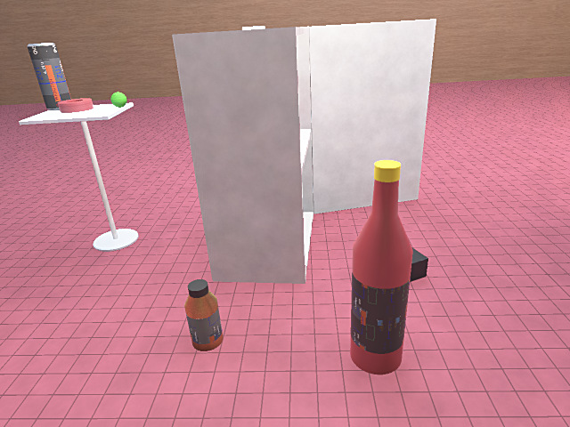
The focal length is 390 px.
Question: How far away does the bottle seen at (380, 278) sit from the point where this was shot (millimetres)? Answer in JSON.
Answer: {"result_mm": 480}

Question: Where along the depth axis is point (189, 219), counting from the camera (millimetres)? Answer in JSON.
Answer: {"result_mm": 1046}

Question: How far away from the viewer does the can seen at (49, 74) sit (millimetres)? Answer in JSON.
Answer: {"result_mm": 813}

